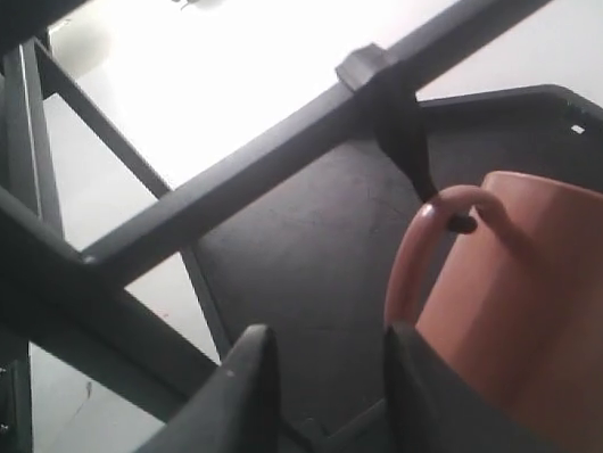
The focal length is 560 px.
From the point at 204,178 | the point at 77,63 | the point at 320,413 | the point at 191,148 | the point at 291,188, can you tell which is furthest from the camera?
the point at 77,63

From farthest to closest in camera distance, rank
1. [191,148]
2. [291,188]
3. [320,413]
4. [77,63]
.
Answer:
[77,63]
[191,148]
[291,188]
[320,413]

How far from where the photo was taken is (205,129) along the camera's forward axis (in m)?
0.751

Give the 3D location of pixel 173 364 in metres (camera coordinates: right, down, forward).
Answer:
(-0.037, 0.040, 0.166)

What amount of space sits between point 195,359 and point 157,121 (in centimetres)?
68.3

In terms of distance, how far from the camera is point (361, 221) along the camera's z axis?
1.032 ft

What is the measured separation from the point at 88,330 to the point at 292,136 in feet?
0.229

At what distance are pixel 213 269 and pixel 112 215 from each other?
0.409m

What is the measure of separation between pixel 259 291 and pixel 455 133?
0.140 m

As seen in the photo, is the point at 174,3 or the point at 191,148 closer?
the point at 191,148

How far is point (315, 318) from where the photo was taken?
28.4cm

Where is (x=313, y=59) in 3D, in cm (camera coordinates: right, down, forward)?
(1.6, -22.7, 76.1)

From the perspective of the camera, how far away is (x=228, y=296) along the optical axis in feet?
1.043

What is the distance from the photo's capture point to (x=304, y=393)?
259 millimetres

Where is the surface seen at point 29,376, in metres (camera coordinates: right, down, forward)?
(-0.273, 0.150, 0.579)

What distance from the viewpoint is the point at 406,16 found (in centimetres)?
74.4

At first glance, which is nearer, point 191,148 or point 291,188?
point 291,188

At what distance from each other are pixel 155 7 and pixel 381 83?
105.1 cm

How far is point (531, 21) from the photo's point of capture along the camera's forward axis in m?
0.639

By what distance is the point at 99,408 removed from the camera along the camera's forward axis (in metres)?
0.522

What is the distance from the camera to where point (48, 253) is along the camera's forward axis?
13.0cm

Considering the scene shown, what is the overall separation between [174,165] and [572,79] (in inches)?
18.53

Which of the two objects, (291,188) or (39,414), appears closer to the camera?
(291,188)
